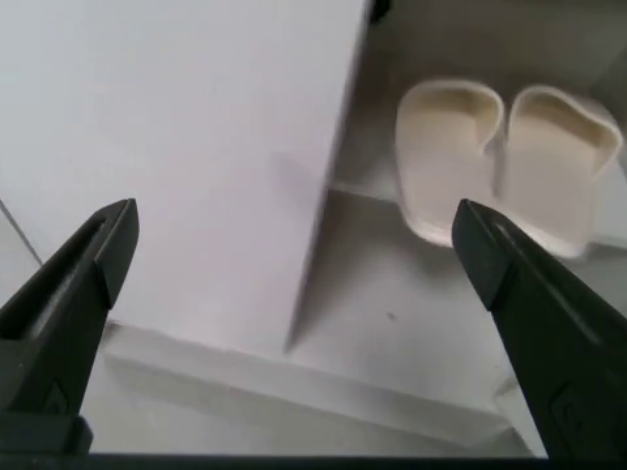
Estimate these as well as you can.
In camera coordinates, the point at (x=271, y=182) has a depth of 0.30 m.
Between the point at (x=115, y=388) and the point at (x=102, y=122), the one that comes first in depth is the point at (x=102, y=122).
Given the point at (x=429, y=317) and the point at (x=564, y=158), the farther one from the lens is the point at (x=429, y=317).
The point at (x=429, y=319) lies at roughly 0.57 m from the camera.
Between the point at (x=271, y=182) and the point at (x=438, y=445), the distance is 0.53 m.
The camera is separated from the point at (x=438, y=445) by 0.64 m.
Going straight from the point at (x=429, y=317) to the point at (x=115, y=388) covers 0.47 m.
